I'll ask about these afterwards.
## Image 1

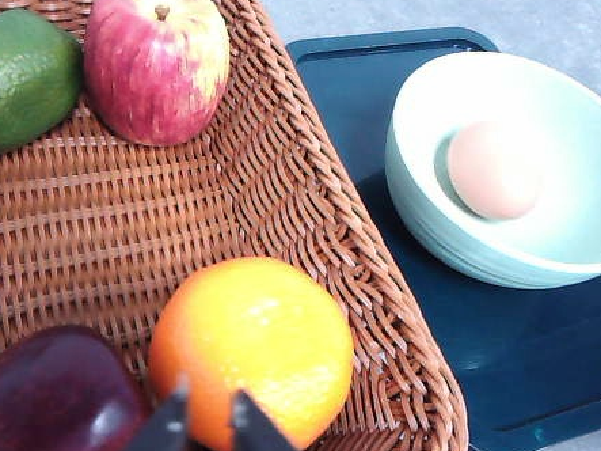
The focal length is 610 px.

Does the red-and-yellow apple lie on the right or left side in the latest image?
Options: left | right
left
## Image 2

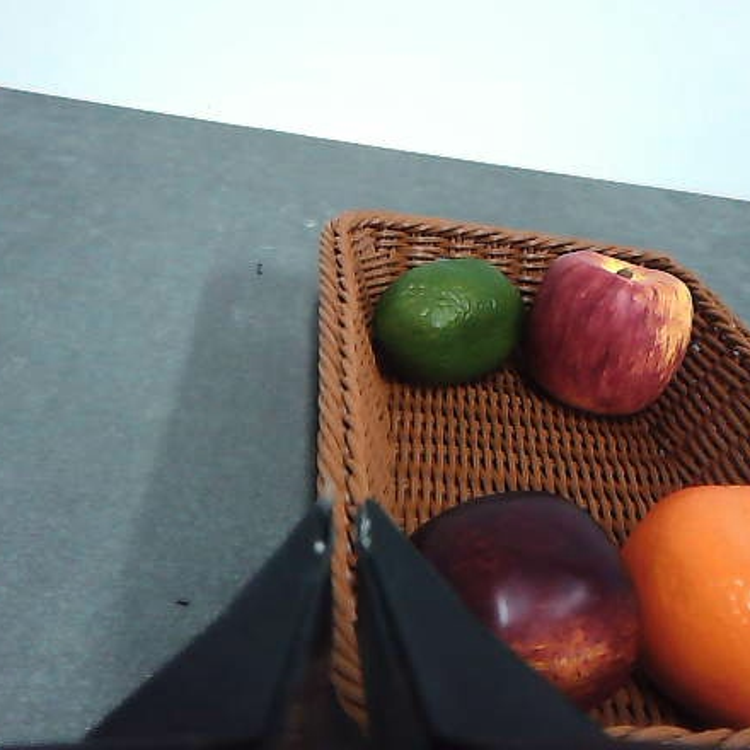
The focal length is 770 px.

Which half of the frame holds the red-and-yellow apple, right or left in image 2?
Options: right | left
right
